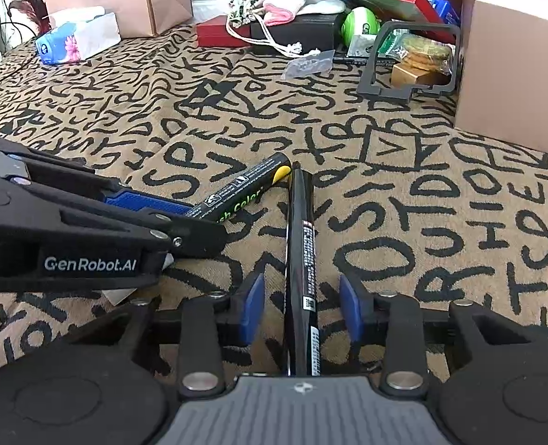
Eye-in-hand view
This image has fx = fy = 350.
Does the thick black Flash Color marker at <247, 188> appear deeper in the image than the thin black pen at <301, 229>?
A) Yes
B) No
A
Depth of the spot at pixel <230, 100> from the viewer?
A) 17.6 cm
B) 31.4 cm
B
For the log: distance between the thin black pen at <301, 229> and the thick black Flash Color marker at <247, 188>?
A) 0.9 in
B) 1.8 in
B
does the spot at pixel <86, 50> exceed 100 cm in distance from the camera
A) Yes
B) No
B
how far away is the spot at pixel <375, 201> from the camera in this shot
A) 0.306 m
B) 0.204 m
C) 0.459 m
B
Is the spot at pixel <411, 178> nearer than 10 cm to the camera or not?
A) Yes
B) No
B
